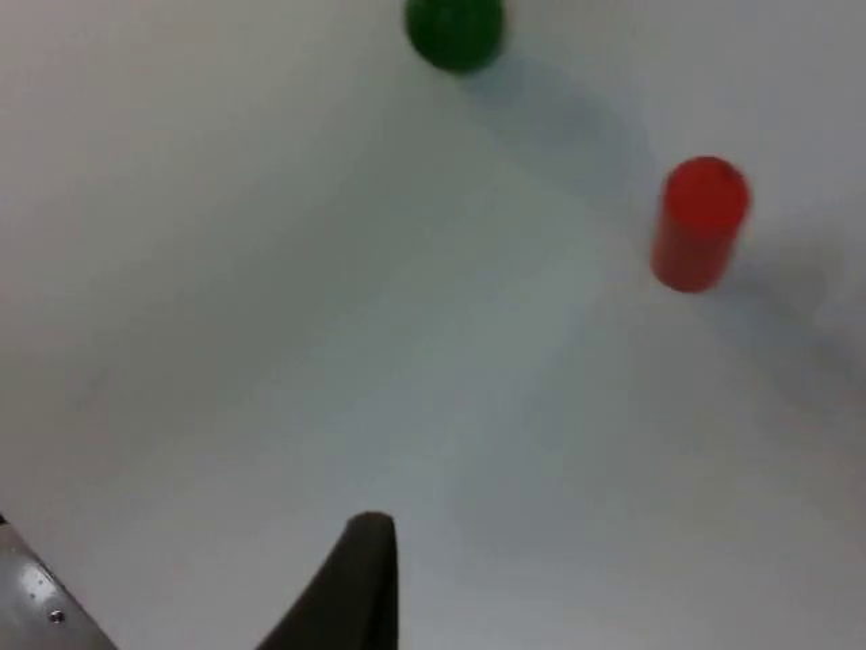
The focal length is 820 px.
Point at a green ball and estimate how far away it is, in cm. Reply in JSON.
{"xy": [458, 34], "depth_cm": 33.8}
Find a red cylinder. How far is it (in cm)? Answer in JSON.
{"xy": [705, 197], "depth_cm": 28.0}
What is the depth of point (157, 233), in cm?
37.6
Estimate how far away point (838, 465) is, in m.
0.308
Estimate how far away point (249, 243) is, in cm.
36.8
